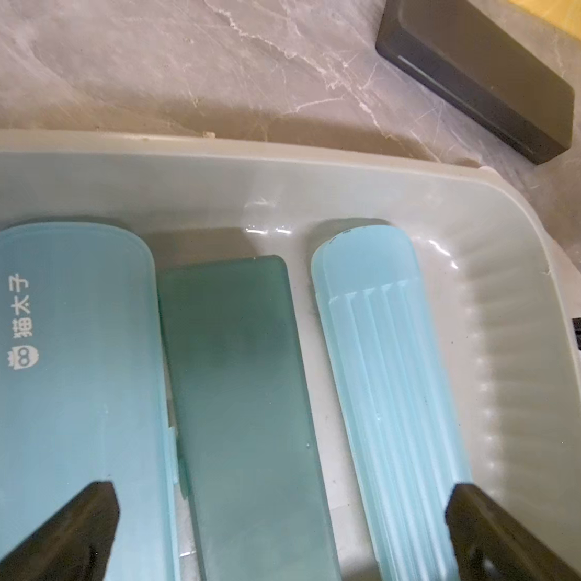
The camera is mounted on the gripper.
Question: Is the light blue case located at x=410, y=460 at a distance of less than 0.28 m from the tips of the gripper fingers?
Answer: Yes.

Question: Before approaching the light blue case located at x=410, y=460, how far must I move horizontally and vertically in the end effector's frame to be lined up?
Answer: Right 0.083 m, down 0.088 m.

